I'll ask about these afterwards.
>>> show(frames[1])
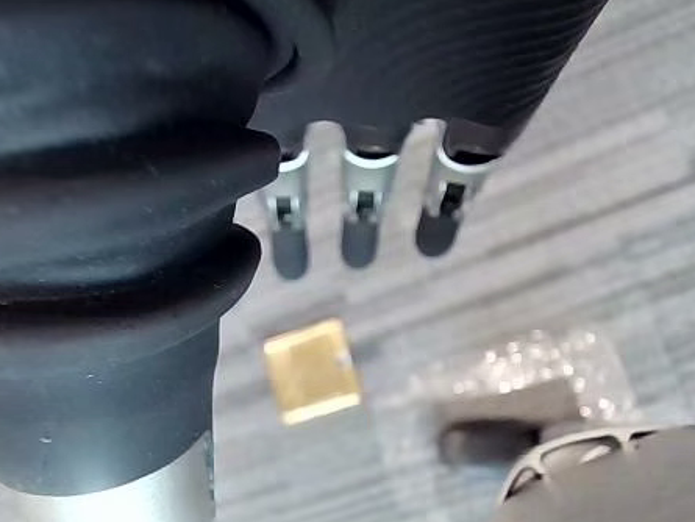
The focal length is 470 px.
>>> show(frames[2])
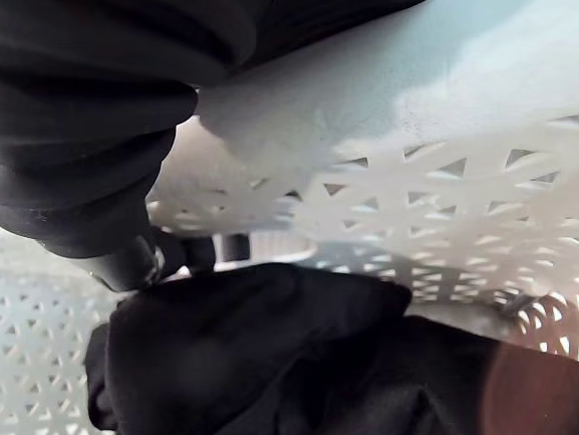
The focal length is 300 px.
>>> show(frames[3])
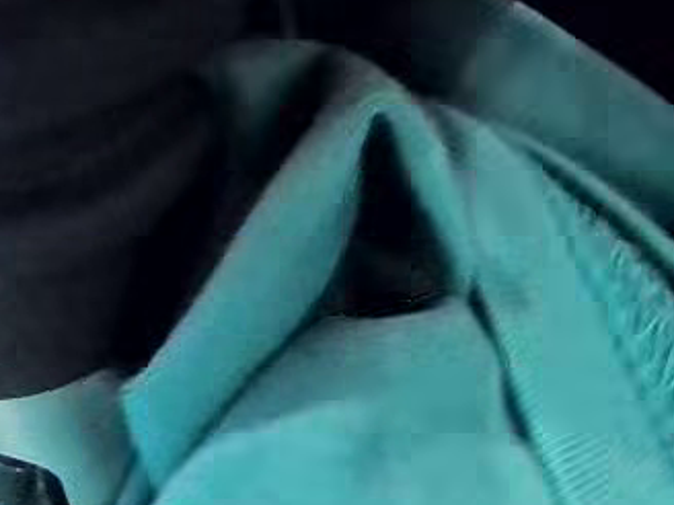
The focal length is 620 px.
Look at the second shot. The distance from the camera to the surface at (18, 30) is 0.034 metres.
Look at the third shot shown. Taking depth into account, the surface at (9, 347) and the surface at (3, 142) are 0.023 metres apart.
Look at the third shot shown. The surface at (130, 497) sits 0.071 metres from the camera.
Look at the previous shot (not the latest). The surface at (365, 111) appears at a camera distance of 0.070 metres.
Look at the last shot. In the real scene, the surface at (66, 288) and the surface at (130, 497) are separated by 0.026 metres, point to point.
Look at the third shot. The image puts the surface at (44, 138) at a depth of 0.053 metres.
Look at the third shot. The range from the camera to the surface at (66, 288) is 0.060 metres.
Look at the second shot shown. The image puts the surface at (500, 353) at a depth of 0.145 metres.
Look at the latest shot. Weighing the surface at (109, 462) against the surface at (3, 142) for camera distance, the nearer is the surface at (3, 142).
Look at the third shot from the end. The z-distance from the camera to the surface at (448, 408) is 0.562 metres.
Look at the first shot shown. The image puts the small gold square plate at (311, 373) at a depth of 0.610 metres.
